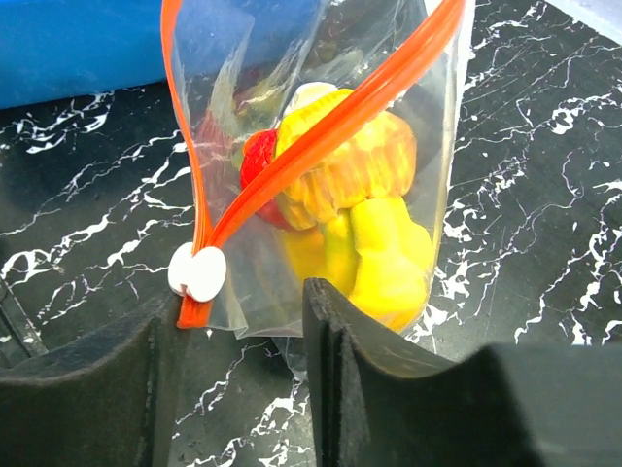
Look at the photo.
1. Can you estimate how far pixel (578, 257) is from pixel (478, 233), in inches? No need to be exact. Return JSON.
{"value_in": 3}
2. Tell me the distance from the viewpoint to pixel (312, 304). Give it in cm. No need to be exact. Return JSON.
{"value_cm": 12}
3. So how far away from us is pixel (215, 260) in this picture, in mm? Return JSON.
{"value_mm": 126}
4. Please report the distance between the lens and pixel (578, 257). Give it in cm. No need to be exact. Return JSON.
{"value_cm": 39}
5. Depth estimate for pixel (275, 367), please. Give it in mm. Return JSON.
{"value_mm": 302}
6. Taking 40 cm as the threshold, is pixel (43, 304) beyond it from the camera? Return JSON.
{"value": false}
